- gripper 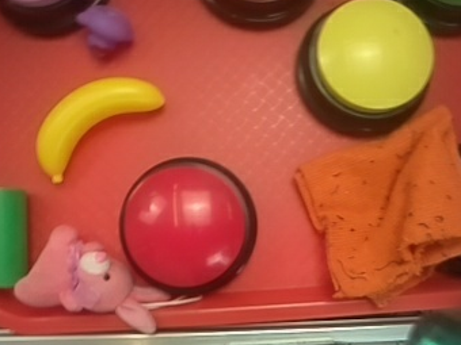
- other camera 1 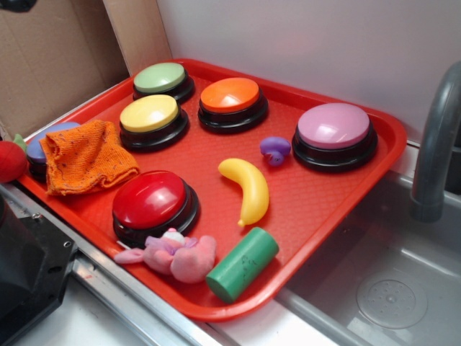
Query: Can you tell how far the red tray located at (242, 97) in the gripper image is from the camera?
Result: Approx. 0.301 meters
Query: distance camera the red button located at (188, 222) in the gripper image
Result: Approx. 0.256 meters
